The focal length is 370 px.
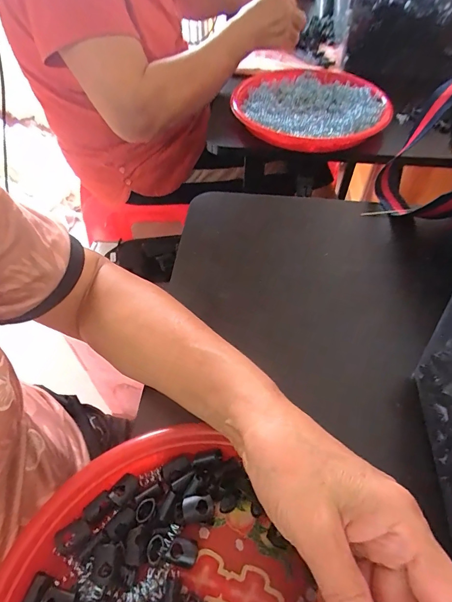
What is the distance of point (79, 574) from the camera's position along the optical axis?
0.226 metres

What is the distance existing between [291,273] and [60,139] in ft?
2.112

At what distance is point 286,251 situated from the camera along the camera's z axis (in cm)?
40.8

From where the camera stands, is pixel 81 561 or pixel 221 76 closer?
pixel 81 561

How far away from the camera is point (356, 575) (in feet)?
0.545

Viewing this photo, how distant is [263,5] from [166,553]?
766 mm

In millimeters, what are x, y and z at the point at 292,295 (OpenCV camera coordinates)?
(68, -6, 380)

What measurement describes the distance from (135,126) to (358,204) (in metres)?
0.368

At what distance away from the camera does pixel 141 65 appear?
0.548 metres

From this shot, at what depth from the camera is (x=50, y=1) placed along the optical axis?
535 mm

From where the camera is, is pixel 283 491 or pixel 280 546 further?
pixel 280 546

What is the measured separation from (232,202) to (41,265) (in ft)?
0.827

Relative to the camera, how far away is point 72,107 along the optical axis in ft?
2.271

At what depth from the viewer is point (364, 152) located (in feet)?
1.821

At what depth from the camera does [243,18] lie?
67.9 centimetres

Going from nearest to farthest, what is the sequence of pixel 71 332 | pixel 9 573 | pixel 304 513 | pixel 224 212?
pixel 304 513 < pixel 9 573 < pixel 71 332 < pixel 224 212

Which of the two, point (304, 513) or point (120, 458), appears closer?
point (304, 513)

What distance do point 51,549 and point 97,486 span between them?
0.041m

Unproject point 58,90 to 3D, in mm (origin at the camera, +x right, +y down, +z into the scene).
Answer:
(-313, -396, 694)

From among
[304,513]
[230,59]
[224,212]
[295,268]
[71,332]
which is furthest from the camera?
[230,59]

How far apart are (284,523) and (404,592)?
0.063m

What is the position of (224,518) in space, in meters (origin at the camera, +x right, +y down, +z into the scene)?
(-0.001, 0.145, 0.247)

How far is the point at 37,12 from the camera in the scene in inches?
21.83
